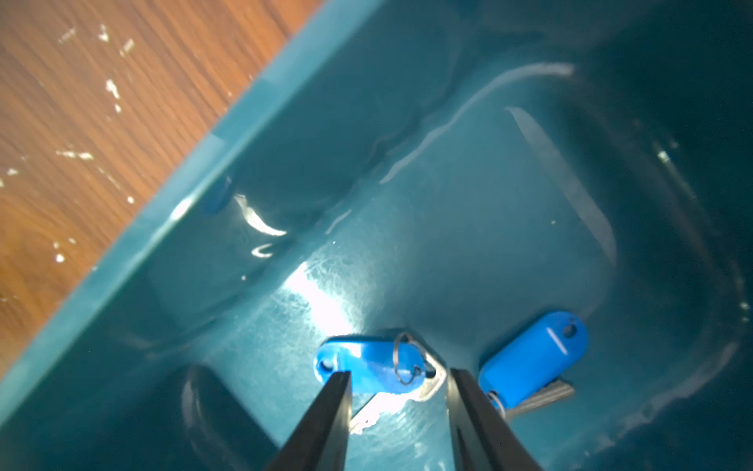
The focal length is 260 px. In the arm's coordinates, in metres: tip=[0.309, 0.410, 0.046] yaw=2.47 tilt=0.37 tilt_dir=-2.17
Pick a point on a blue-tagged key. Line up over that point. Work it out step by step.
Blue-tagged key: pixel (367, 367)
Going straight down, the gripper lands at: (402, 361)
Gap right in the image ≈ -0.015 m
Gap up in the image ≈ -0.003 m
Image right, in the arm's axes = (cos(yaw), sin(yaw)) = (cos(2.47), sin(2.47)) = (-0.783, 0.622)
Image up, in the arm's axes = (-sin(yaw), cos(yaw)) = (-0.622, -0.783)
Move = gap right * image right + gap up * image up = -0.015 * (-0.783, 0.622) + (-0.003) * (-0.622, -0.783) = (0.014, -0.007) m
New position = tip + move = (0.309, 0.410) + (0.014, -0.007) = (0.323, 0.403) m
Distance to move = sqrt(0.014^2 + (-0.007)^2) = 0.016 m
Lined up before moving (within 0.02 m)? 0.016 < 0.02, so yes
